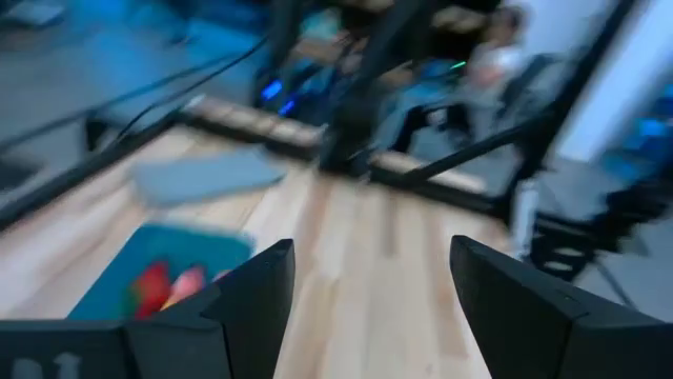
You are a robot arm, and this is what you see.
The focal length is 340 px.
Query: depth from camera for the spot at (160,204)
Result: 49.6 centimetres
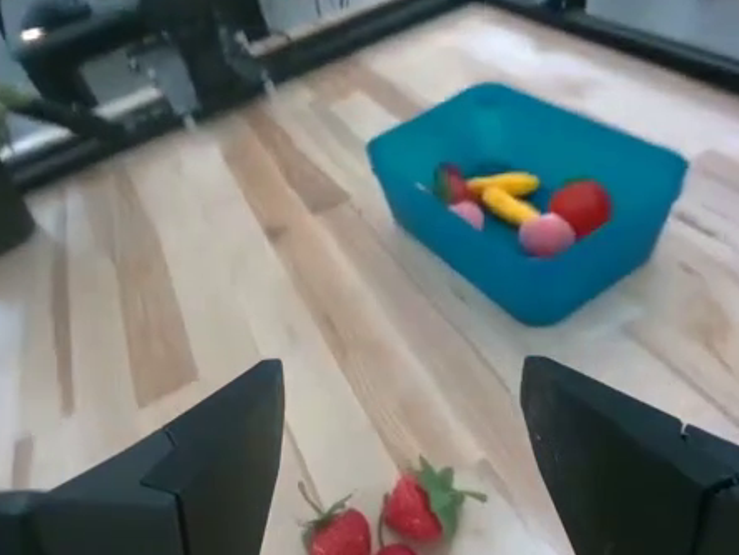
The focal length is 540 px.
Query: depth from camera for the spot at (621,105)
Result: 49.1 centimetres
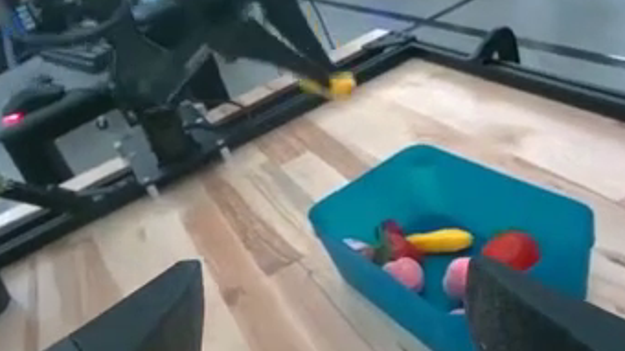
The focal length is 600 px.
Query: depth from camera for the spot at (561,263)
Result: 37.7 centimetres
